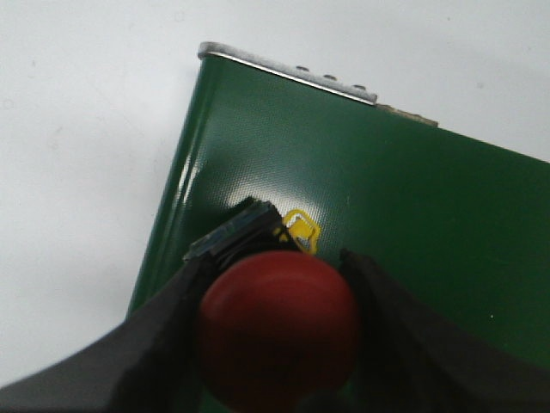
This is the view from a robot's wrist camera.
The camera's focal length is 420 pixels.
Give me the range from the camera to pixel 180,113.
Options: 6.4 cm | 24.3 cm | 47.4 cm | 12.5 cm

24.3 cm

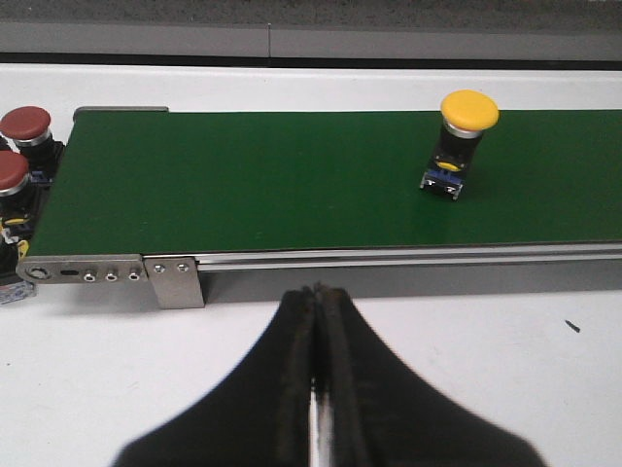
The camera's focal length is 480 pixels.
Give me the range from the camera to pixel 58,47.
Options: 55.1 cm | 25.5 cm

55.1 cm

